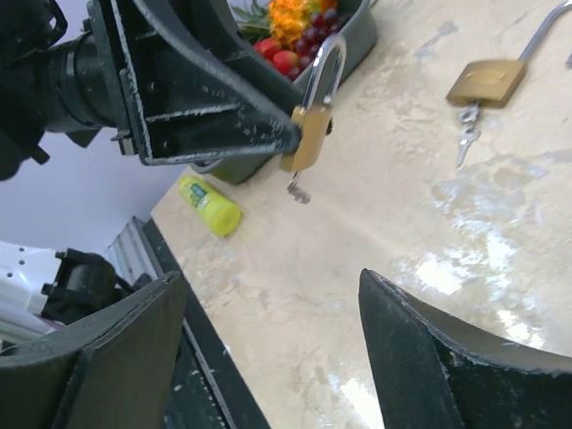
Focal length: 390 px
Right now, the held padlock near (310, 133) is 78 mm from the gripper tips.
